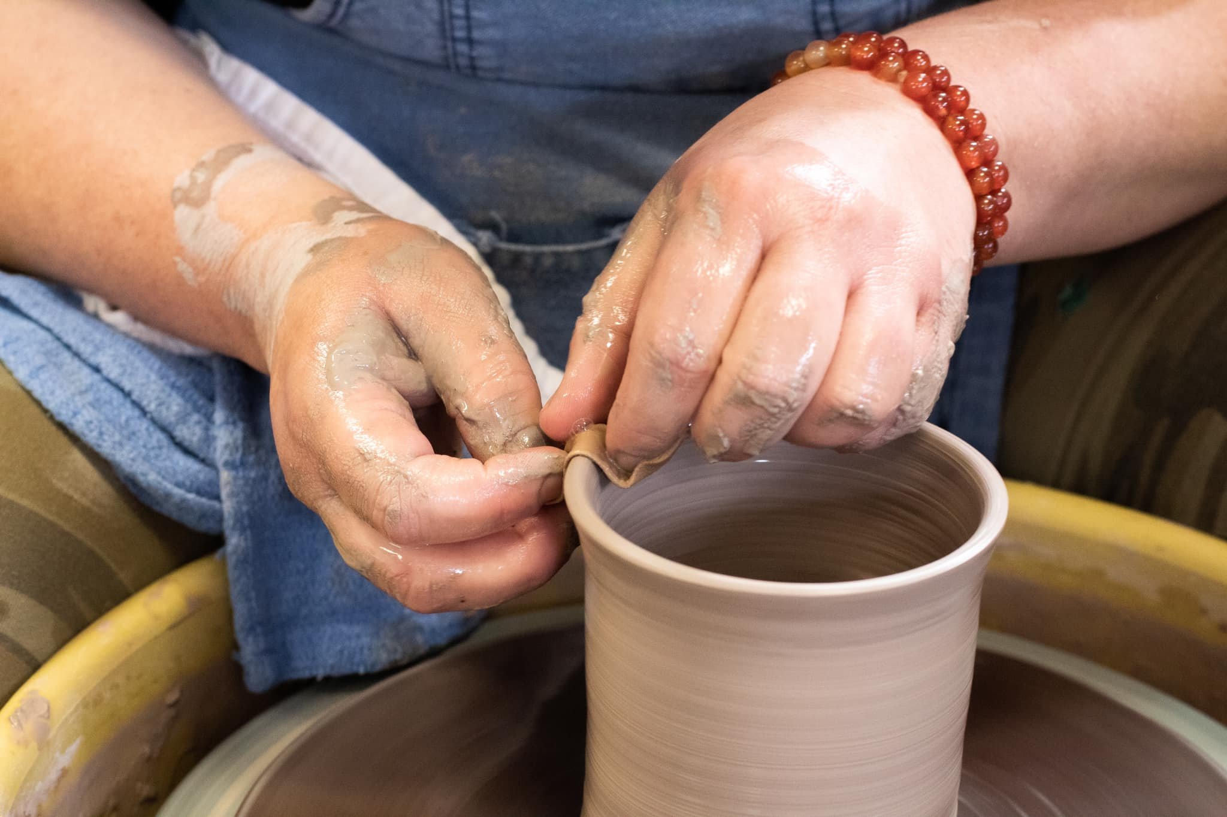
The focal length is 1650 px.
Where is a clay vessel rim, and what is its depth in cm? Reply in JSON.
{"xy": [652, 563], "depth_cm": 41.0}
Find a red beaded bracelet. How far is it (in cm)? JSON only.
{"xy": [936, 107], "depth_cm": 49.6}
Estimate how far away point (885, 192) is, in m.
0.45
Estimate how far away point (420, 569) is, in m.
0.47
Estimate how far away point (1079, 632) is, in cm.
62.5
